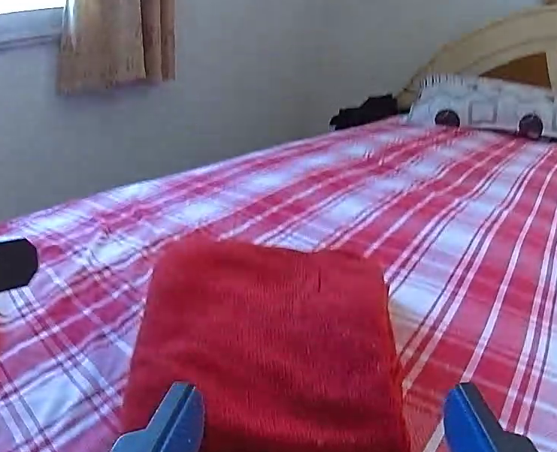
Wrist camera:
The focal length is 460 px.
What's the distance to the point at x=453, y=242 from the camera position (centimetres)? I'd say 54.5cm.
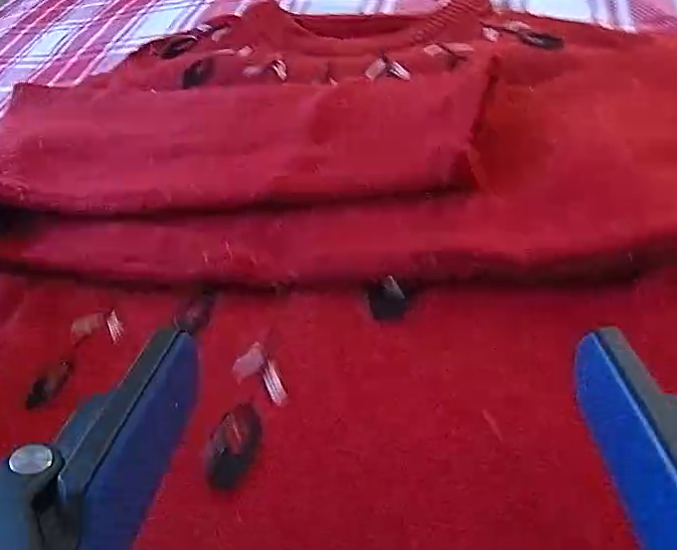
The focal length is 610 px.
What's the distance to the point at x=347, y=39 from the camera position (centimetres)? I'd say 35.5cm.
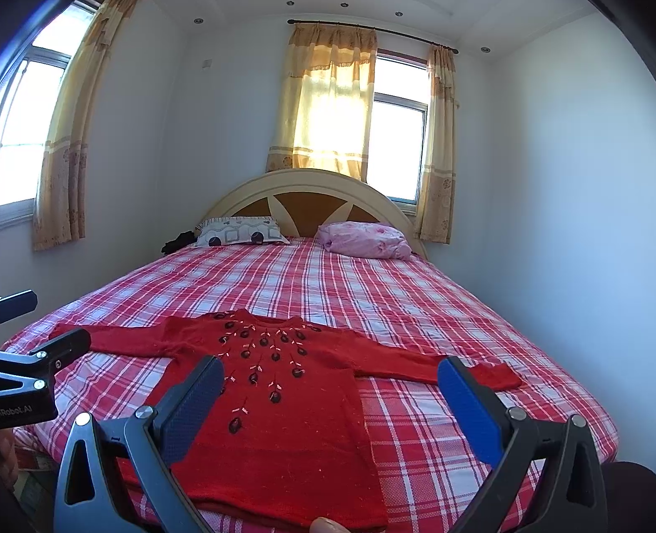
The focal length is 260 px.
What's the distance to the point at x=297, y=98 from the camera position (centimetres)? I'd say 171.1cm.
